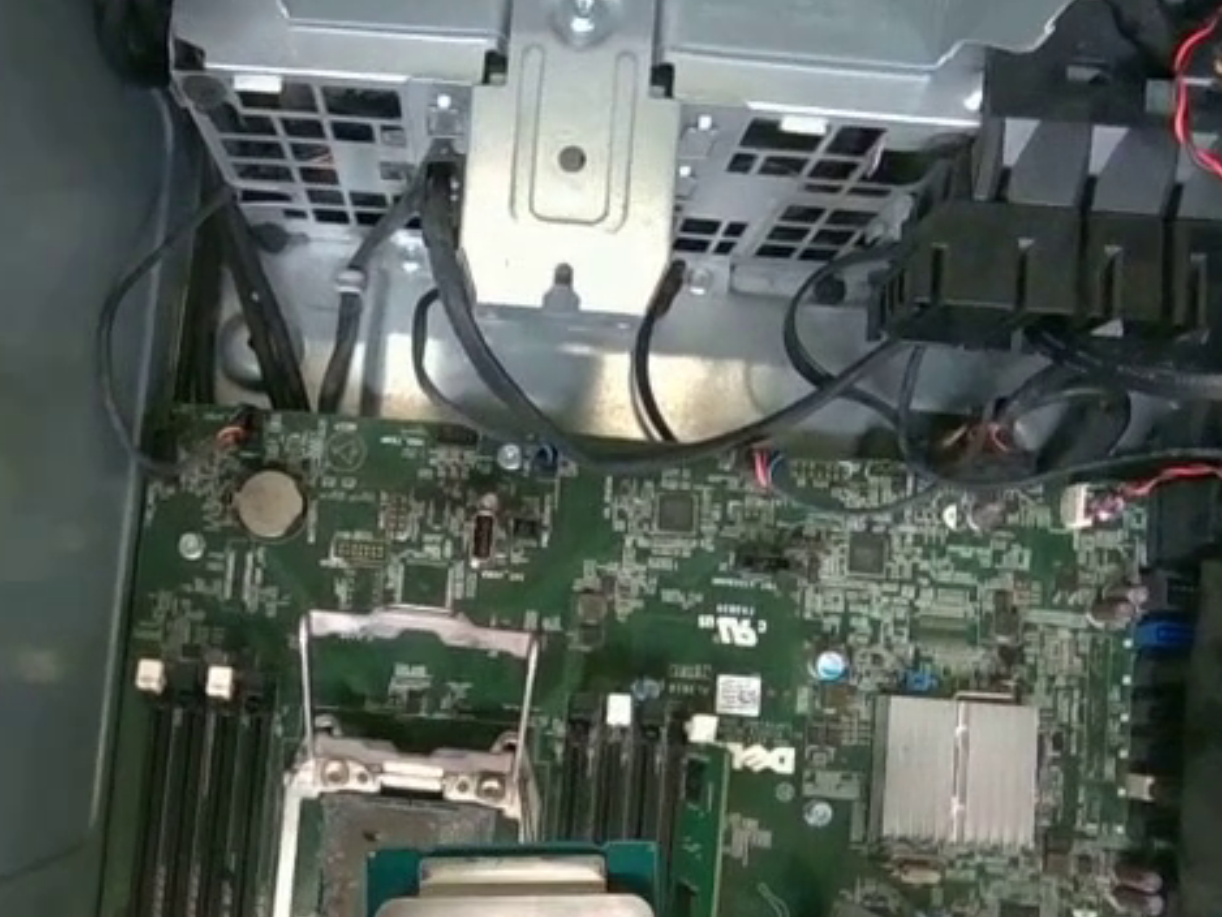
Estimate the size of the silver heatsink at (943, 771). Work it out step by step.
Actual size ≈ 4.6 cm
Endpoints: (874, 769), (1038, 776)
Size in pixels = sqrt((1038 - 874)^2 + (776 - 769)^2) = 164 px
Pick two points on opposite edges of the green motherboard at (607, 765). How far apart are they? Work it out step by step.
Actual size ≈ 29.9 cm
Endpoints: (118, 750), (1120, 782)
Size in pixels = sqrt((1120 - 118)^2 + (782 - 750)^2) = 1003 px
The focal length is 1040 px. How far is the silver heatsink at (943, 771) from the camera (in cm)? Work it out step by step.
Depth = focal length * actual size / size in pixels = 1040 * 4.6 / 164 = 29.2 cm
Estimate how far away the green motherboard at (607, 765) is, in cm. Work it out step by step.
Depth = focal length * actual size / size in pixels = 1040 * 29.9 / 1003 = 31.0 cm
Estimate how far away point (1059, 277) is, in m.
0.24
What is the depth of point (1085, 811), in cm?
30.4
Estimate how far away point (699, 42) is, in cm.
24.0
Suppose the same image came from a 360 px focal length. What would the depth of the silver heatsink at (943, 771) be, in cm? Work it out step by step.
Depth = focal length * actual size / size in pixels = 360 * 4.6 / 164 = 10.1 cm
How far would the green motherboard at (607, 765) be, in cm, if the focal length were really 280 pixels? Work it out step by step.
Depth = focal length * actual size / size in pixels = 280 * 29.9 / 1003 = 8.3 cm
